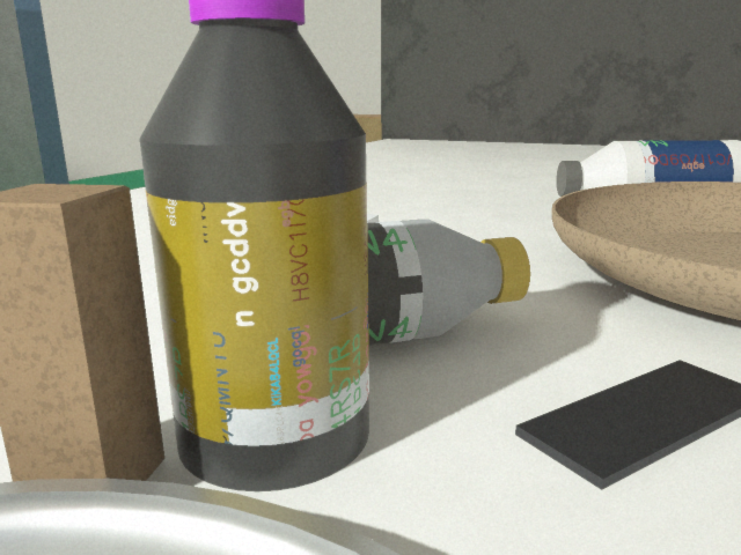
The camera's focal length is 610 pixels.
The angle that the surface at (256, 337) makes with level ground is 90°.
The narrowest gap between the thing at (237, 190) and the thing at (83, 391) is 4 mm.
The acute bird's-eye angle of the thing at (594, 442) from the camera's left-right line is 32°.
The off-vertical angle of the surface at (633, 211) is 48°.
